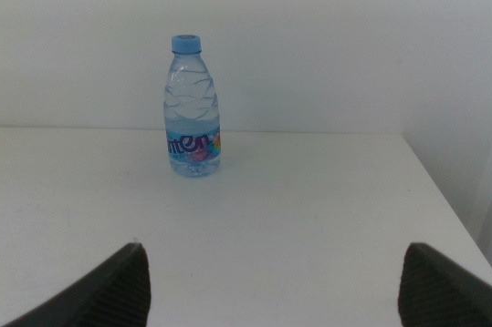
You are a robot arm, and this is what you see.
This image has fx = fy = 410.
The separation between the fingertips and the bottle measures 382 millimeters.
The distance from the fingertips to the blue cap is 389 millimeters.
